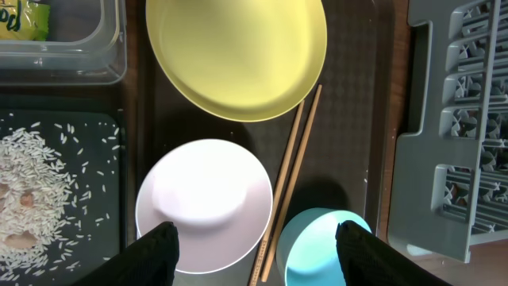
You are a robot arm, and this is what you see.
What translation, sideways and vertical only, points the jaws at the green-and-yellow wrapper?
Options: 0.170 m right, then 0.074 m down | 0.170 m left, then 0.074 m down | 0.170 m left, then 0.074 m up | 0.170 m right, then 0.074 m up
=> 0.170 m left, then 0.074 m up
Tell me whether the jaws would still fall short of the green-and-yellow wrapper once pushed 0.063 m along their axis.
Options: No | Yes
=> Yes
How far to the side of the end effector does the plate at pixel (x=205, y=191) lie?
Options: 0.051 m left | 0.051 m right
=> 0.051 m left
Give the along-axis distance from the fingertip plane to the plate at pixel (x=205, y=191).
Options: 0.296 m | 0.143 m | 0.033 m | 0.069 m
=> 0.143 m
